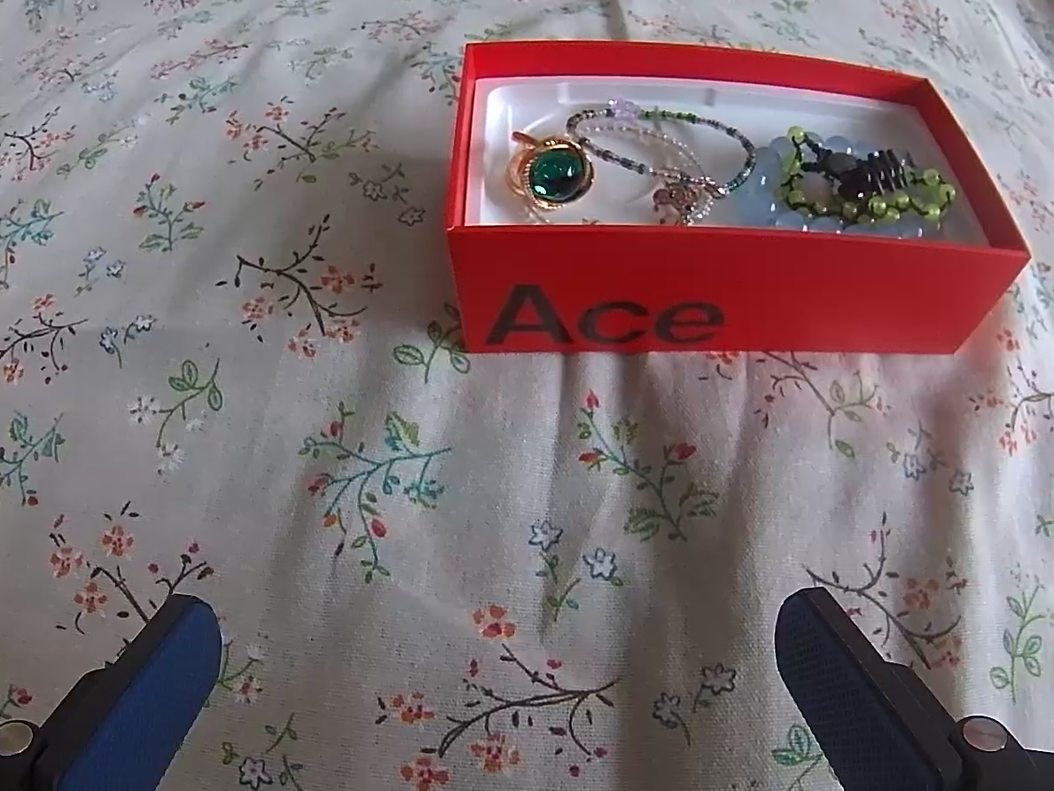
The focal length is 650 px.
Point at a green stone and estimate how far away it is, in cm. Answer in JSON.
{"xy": [556, 170], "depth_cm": 18.2}
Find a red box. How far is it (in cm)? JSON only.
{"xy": [532, 286], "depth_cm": 18.0}
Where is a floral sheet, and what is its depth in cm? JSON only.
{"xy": [147, 262], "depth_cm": 22.7}
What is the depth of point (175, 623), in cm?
9.2
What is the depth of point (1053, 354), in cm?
19.6
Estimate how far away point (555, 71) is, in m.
0.21
